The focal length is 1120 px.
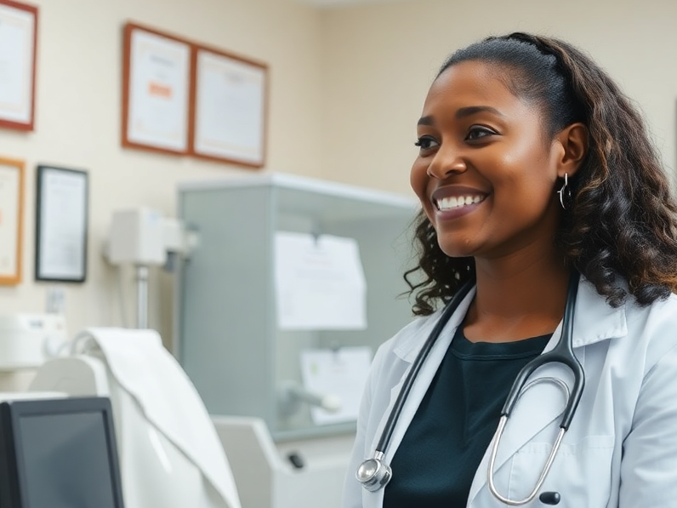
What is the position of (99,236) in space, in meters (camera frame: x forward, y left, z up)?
(3.32, 0.71, 0.05)

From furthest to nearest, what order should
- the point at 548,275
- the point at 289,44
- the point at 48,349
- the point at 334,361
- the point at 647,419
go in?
1. the point at 289,44
2. the point at 334,361
3. the point at 48,349
4. the point at 548,275
5. the point at 647,419

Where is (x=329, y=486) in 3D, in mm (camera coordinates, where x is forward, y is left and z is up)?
(3161, 25, -657)

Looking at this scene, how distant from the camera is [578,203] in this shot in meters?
1.35

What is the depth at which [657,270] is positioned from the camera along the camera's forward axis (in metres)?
1.32

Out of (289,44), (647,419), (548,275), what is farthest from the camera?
(289,44)

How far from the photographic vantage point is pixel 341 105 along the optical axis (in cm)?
438

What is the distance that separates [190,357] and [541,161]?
2247 millimetres

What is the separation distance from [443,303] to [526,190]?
36 centimetres

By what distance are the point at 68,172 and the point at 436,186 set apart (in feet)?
6.74

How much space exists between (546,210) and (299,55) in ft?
9.89

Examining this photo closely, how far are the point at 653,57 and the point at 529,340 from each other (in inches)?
107

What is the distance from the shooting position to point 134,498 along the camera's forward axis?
79.2 inches

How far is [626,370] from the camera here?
1221 millimetres

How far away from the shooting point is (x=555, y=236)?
54.5 inches

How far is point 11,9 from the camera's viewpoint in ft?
9.97

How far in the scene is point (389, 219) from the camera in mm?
3900

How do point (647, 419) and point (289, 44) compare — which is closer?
point (647, 419)

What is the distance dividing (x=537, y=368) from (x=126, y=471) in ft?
3.29

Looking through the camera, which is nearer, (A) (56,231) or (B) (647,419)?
(B) (647,419)

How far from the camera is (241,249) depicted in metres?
3.36

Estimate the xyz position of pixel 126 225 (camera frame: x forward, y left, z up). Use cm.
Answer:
(323, 61, 8)

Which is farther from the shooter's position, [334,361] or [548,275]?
[334,361]
